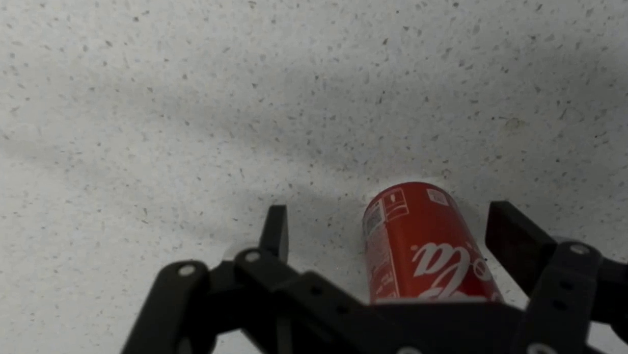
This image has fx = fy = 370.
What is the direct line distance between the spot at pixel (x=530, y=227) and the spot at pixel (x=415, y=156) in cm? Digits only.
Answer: 8.2
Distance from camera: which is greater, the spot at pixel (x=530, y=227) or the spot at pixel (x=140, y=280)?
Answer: spot at pixel (x=140, y=280)
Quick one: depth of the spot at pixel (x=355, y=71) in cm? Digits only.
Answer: 18.5
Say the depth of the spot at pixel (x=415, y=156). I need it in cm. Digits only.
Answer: 20.6
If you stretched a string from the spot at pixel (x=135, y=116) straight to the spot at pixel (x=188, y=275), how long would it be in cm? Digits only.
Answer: 13.3
